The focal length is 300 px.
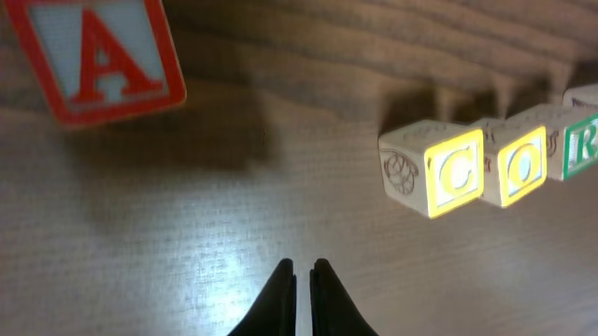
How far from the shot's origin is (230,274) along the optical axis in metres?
0.129

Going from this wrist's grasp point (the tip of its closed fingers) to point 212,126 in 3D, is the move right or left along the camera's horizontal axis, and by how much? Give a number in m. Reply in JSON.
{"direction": "left", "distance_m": 0.032}

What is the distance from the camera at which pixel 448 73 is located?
0.144 metres

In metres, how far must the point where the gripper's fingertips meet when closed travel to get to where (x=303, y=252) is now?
0.045

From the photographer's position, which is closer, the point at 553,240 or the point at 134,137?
the point at 134,137

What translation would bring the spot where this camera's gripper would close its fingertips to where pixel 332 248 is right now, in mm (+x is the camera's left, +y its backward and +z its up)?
(-16, -50, -5)

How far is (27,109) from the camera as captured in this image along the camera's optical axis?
9.0 centimetres

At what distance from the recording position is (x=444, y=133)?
0.400 ft

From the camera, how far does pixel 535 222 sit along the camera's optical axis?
20.2 cm

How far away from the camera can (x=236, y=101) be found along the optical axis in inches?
4.41

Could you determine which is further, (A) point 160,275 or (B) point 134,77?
(A) point 160,275

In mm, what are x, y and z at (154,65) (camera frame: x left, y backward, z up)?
(36, -73, 25)

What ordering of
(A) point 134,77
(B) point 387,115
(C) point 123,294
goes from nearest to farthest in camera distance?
(A) point 134,77 → (C) point 123,294 → (B) point 387,115

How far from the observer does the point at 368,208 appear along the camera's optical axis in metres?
0.147

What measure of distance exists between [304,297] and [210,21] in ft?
0.410

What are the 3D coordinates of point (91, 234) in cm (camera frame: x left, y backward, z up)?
(7.4, -10.5, -2.3)

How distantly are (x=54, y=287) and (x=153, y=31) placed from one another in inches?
3.80

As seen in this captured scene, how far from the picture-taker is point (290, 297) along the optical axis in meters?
0.076

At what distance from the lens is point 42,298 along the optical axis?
0.343 ft

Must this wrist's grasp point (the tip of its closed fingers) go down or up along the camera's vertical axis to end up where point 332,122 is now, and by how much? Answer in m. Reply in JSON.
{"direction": "up", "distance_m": 0.053}

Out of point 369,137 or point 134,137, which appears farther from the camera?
point 369,137

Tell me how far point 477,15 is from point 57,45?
0.163m

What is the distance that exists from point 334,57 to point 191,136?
64mm

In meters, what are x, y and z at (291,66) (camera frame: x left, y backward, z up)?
(0.004, -0.116, 0.039)

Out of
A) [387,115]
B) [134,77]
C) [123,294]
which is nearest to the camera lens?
[134,77]

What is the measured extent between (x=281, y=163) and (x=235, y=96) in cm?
3.2

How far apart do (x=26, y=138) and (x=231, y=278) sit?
0.087 metres
